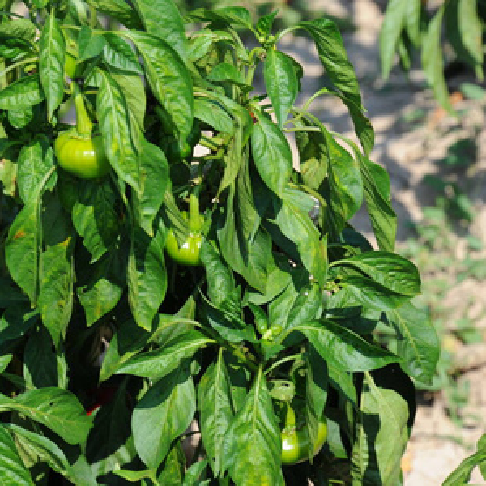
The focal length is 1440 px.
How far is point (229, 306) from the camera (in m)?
1.37
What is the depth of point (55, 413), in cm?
140.3
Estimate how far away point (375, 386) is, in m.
1.49
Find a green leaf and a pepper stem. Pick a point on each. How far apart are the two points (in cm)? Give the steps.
Green leaf: at (119, 130), depth ≈ 121.0 cm
Pepper stem: at (81, 115), depth ≈ 124.7 cm
Offset across the image ≈ 3.7 cm
Depth offset = 124.7 - 121.0 = 3.7 cm
Distance = √(offset across the image² + depth offset²) = √(3.7² + 3.7²) = 5.2 cm
